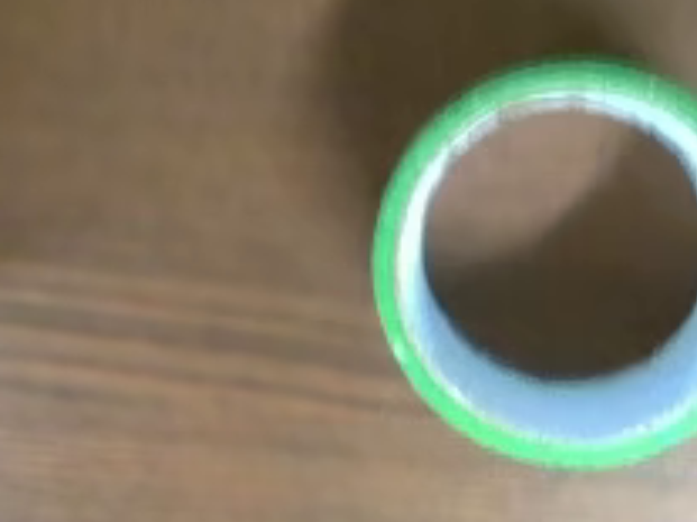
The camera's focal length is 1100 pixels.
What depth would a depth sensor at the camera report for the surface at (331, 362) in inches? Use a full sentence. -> The distance from the camera to the surface at (331, 362) is 12.0 in.
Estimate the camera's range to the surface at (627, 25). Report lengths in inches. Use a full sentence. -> The surface at (627, 25) has a depth from the camera of 11.0 in.
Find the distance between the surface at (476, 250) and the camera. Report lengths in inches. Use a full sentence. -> The surface at (476, 250) sits 11.6 in from the camera.
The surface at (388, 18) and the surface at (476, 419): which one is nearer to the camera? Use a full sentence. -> Of the two, the surface at (388, 18) and the surface at (476, 419), the one nearest the camera is the surface at (476, 419).
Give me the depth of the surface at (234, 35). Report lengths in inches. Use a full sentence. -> The z-distance from the camera to the surface at (234, 35) is 11.7 in.
